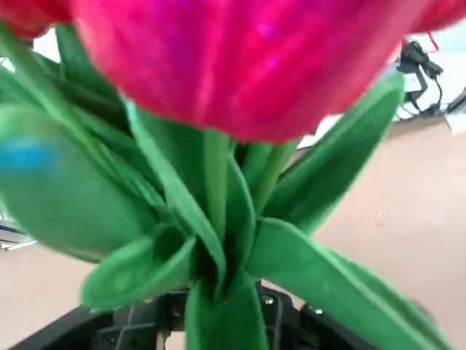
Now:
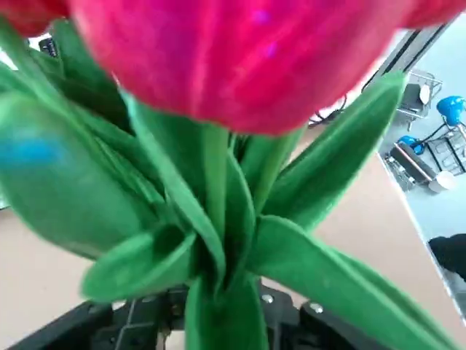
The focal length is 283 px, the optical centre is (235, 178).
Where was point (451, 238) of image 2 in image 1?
out of view
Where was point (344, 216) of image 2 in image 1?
[451, 206]
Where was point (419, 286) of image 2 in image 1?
out of view
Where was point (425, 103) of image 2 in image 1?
out of view
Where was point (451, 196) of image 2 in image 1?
out of view
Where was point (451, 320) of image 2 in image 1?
out of view
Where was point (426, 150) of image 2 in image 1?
out of view
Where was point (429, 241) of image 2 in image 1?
out of view
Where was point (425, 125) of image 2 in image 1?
out of view
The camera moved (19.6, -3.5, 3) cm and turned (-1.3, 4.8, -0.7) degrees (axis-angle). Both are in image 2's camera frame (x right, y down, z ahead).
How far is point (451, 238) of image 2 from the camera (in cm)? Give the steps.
In image 1: out of view, so can't triangulate
Depth ≈ 137.8 cm
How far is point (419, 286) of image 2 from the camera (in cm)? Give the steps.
In image 1: out of view, so can't triangulate
Depth ≈ 63.5 cm
